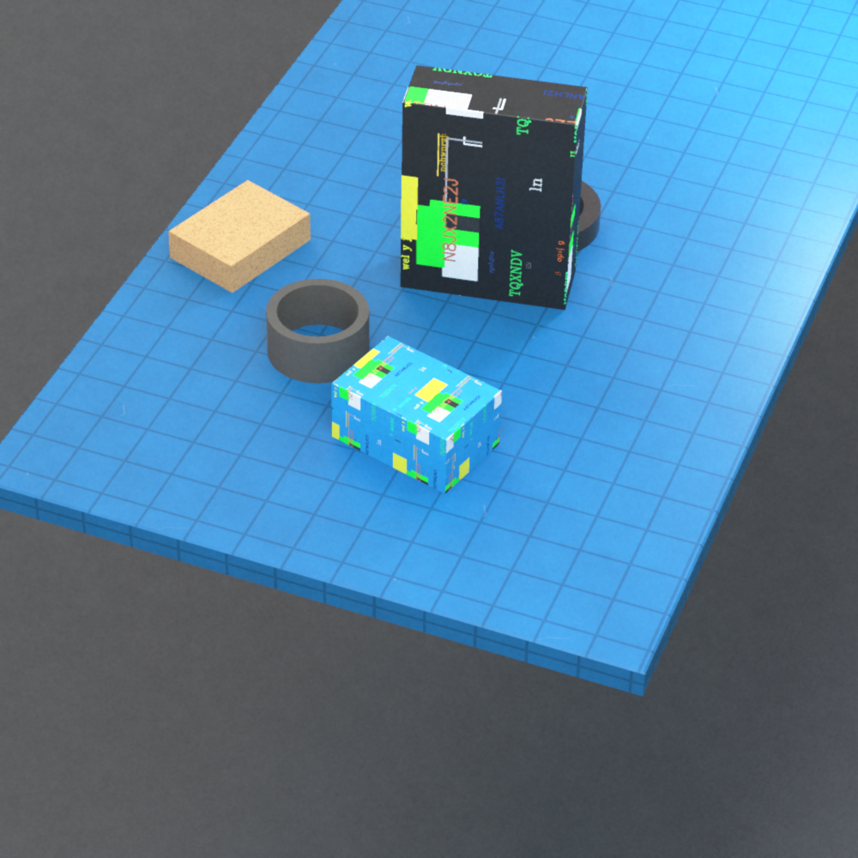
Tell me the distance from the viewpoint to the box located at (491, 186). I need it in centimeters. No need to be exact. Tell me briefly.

Depth: 252 cm.

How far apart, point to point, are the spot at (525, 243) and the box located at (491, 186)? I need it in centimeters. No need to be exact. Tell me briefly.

Around 7 cm, point to point.

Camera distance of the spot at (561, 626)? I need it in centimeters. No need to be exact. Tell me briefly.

Maybe 228 cm.

